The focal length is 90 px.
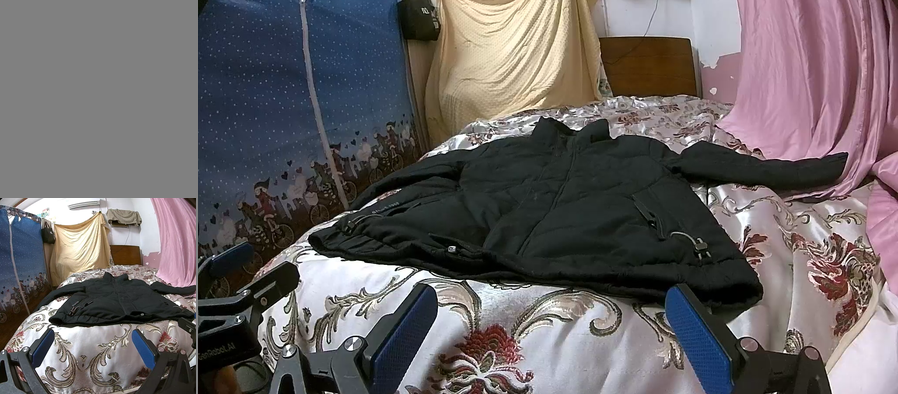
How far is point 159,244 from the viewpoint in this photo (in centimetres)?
114.1

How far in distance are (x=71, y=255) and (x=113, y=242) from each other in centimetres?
104.5

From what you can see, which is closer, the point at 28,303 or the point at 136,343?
the point at 136,343

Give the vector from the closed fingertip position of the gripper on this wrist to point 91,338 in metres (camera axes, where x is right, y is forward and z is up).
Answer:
(-0.007, 0.051, -0.044)

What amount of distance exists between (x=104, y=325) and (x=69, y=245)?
1816mm

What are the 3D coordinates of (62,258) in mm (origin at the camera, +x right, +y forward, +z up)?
(-611, 1446, 666)

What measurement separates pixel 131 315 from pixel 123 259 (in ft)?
6.440

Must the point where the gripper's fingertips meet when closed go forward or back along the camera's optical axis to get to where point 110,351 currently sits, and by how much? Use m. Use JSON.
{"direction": "forward", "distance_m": 0.028}

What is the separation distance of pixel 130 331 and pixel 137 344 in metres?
0.107

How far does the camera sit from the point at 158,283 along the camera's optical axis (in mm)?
640

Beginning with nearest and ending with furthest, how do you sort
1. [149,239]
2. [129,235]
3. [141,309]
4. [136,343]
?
[136,343] → [141,309] → [149,239] → [129,235]

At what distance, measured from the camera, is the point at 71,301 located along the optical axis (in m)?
0.370

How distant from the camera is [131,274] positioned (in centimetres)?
109.0

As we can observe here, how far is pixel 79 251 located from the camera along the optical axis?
5.101ft

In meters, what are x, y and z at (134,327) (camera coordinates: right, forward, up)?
(0.088, 0.202, -0.074)

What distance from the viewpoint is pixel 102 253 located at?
1752mm

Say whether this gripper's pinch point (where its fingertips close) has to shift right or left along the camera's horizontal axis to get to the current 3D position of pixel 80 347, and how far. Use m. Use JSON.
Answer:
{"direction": "left", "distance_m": 0.027}

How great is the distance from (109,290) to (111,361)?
0.480 meters

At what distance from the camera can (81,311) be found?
0.263 m

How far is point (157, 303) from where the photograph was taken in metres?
0.330

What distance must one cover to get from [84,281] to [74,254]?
1.034 m

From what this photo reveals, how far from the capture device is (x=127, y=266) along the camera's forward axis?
182.3 centimetres

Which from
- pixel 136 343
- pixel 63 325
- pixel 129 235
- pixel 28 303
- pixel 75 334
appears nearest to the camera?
pixel 136 343

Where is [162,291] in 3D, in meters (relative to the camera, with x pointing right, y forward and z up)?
(0.433, 0.520, 0.043)

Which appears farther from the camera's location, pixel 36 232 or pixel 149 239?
pixel 149 239

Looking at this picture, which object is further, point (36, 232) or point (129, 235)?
point (129, 235)

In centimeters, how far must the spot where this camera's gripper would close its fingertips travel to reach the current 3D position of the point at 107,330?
8.5
